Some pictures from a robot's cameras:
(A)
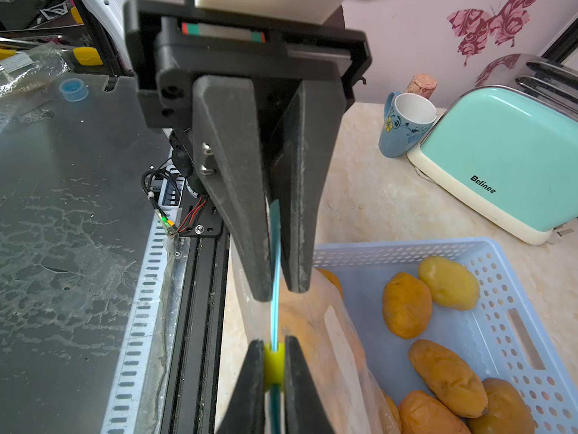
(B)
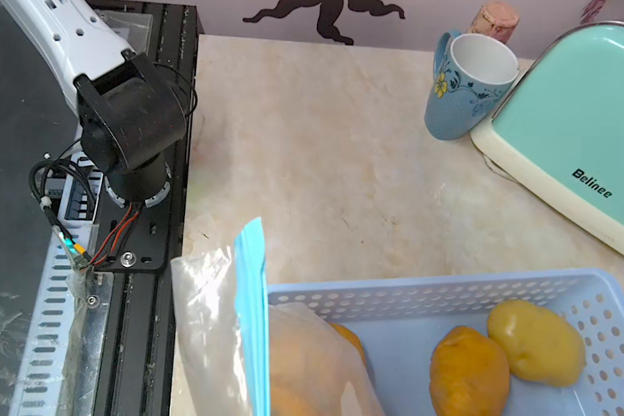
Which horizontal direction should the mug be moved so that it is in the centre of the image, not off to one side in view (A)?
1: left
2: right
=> 1
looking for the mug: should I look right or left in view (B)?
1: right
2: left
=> 1
